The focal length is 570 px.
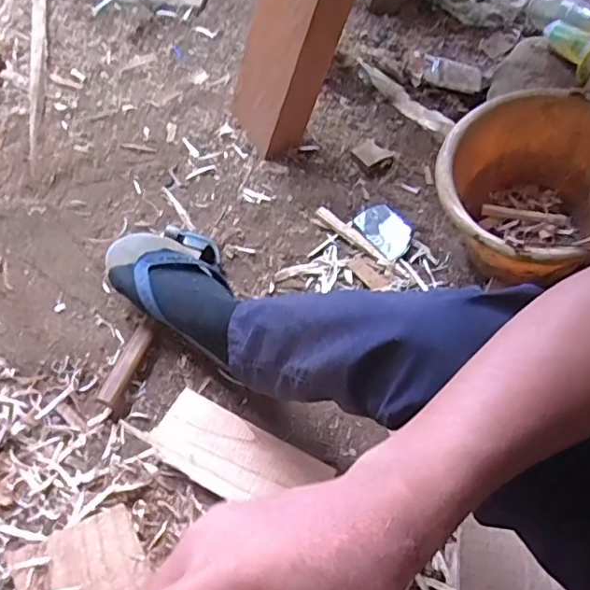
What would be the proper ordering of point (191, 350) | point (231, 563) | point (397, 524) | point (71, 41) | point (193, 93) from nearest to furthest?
1. point (231, 563)
2. point (397, 524)
3. point (191, 350)
4. point (193, 93)
5. point (71, 41)

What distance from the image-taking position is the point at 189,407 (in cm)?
69.1

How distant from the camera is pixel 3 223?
0.862 m

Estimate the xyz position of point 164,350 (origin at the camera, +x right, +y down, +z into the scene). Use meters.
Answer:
(-0.172, 0.078, 0.768)

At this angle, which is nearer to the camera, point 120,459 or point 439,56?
point 120,459

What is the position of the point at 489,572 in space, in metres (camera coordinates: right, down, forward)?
(0.181, 0.259, 0.494)

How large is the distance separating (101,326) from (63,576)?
0.337 meters

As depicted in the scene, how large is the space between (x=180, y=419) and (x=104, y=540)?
0.158m

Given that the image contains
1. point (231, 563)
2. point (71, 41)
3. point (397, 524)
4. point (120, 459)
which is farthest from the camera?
point (71, 41)

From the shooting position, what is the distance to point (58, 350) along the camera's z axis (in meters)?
0.753

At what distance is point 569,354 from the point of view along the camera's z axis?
0.273 metres

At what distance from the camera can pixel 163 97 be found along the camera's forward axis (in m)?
1.047

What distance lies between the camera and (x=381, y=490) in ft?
0.732

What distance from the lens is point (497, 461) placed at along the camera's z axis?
237 millimetres

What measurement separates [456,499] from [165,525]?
1.666 feet

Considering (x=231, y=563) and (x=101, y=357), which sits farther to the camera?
(x=101, y=357)

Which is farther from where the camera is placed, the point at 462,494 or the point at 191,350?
the point at 191,350

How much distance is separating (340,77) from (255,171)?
254 mm

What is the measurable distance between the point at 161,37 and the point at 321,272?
61.5cm

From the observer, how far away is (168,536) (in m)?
0.632

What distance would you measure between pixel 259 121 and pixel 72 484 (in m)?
0.585

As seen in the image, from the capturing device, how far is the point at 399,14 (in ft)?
3.781

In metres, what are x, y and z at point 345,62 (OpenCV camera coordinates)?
(0.094, -0.410, 1.061)
